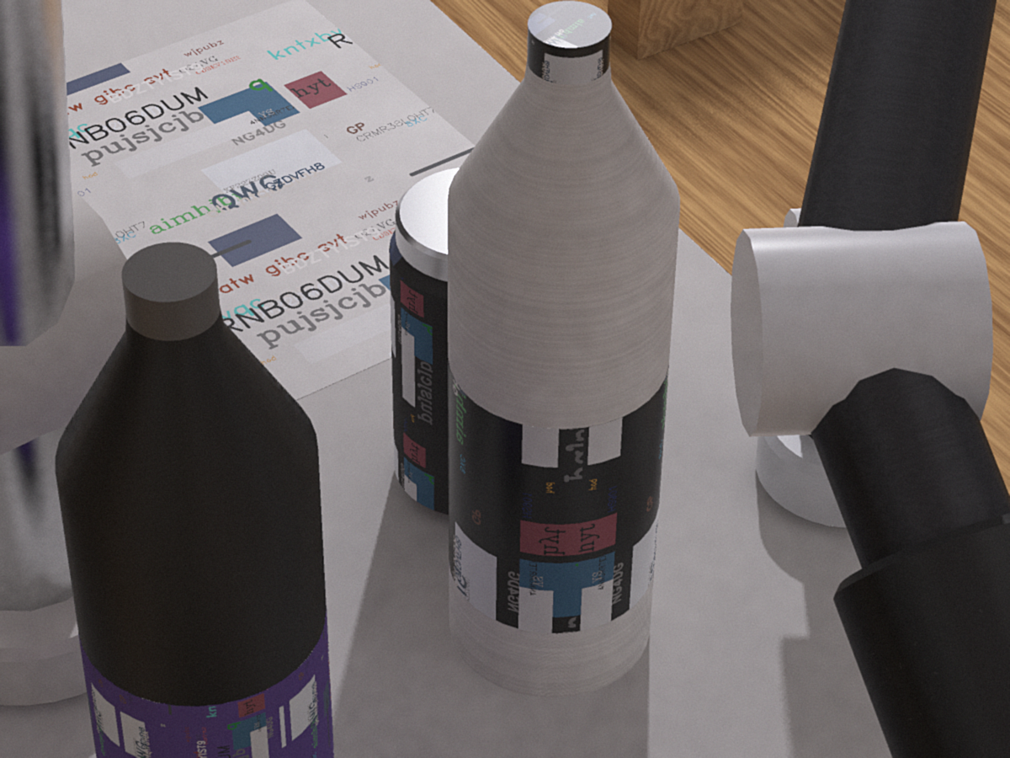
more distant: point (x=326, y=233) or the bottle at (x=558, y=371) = point (x=326, y=233)
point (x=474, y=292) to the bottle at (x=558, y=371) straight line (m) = 0.04
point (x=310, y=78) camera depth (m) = 1.43
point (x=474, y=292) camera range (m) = 0.96
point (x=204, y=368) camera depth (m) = 0.81
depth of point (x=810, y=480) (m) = 1.15
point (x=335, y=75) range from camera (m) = 1.43
